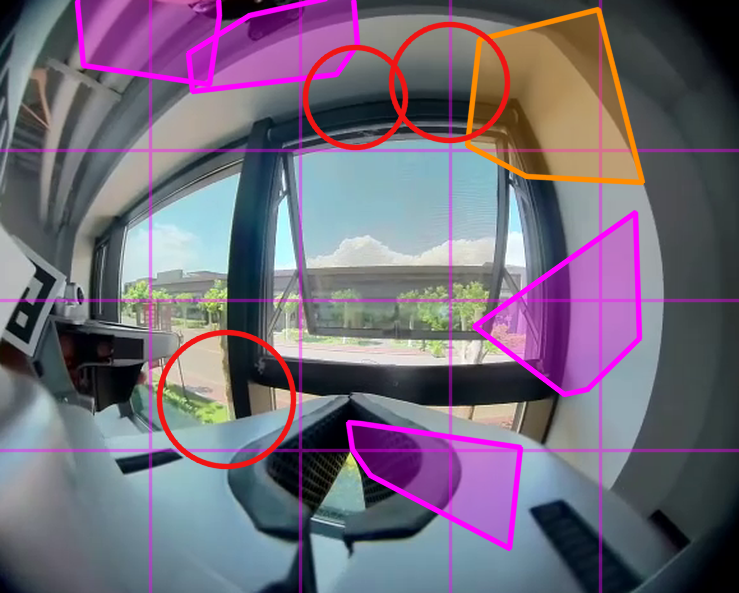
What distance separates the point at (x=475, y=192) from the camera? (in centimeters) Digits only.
60.0
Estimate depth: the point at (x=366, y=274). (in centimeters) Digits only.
74.6
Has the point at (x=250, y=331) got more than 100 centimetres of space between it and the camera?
No
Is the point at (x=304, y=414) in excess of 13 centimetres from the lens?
No
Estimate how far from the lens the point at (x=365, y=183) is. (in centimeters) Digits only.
64.2
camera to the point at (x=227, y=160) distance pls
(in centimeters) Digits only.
61.7
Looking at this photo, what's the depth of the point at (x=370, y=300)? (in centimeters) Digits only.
77.7
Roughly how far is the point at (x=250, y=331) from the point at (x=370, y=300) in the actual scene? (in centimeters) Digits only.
45.6
